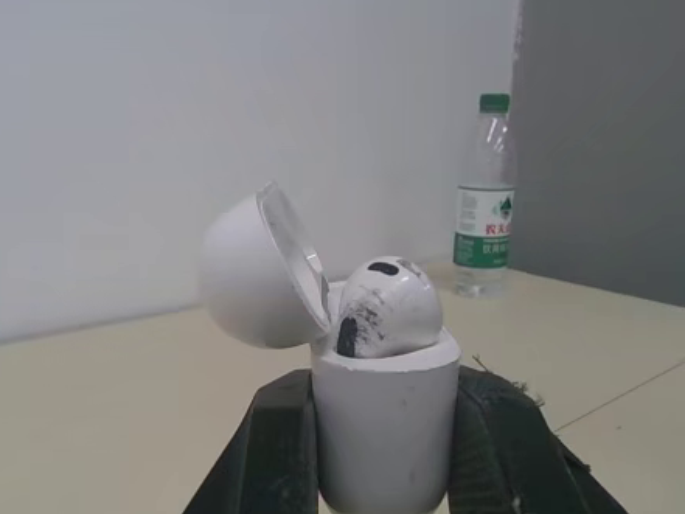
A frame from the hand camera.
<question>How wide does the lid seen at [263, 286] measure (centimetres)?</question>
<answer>1.6cm.</answer>
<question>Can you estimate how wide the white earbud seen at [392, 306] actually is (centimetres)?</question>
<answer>1.3cm.</answer>
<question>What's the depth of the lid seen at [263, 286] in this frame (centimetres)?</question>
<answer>7.4cm.</answer>
